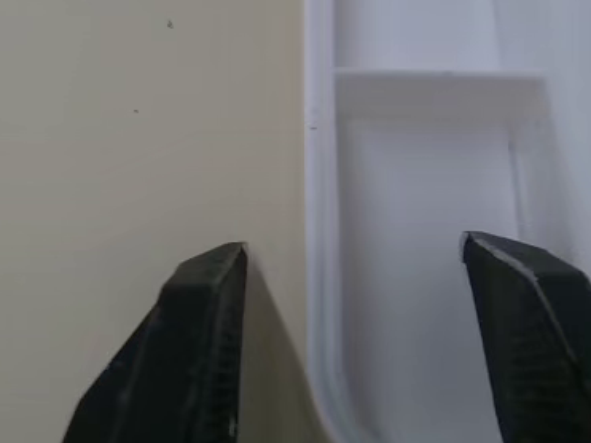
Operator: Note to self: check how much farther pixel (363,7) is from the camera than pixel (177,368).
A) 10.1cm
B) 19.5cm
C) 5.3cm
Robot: C
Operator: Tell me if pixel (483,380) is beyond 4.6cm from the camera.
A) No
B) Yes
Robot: B
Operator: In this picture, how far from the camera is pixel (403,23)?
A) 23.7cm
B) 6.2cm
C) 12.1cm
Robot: C
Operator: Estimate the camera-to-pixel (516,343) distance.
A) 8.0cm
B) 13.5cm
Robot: A
